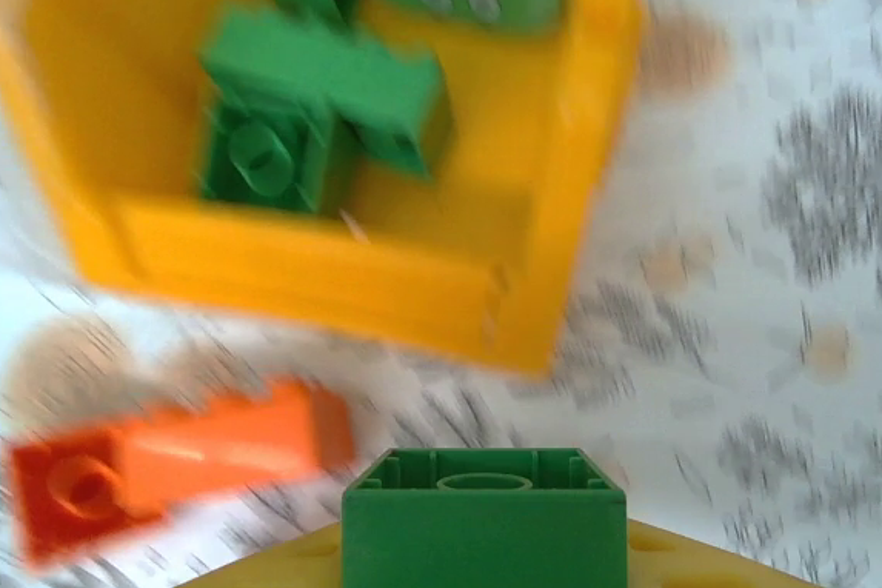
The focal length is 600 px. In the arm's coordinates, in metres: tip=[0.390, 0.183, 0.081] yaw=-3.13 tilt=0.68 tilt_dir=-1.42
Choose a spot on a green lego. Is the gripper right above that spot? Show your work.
Green lego: pixel (482, 557)
Spot straight below the gripper: (481, 547)
Gap right in the picture ≈ 0.004 m
Gap up in the picture ≈ 0.004 m
Picture right, in the arm's axes = (cos(yaw), sin(yaw)) = (cos(-3.13), sin(-3.13)) = (-1.000, -0.012)
Picture up, in the arm's axes = (-sin(yaw), cos(yaw)) = (0.012, -1.000)
Move = gap right × picture right + gap up × picture up = 0.004 × (-1.000, -0.012) + 0.004 × (0.012, -1.000) = (-0.004, -0.004) m
Goal = tip + move = (0.390, 0.183) + (-0.004, -0.004) = (0.386, 0.179) m
Length of the move = √((-0.004)² + (-0.004)²) = 0.006 m
Lined up (within 0.02 m)? 0.006 < 0.02, so yes
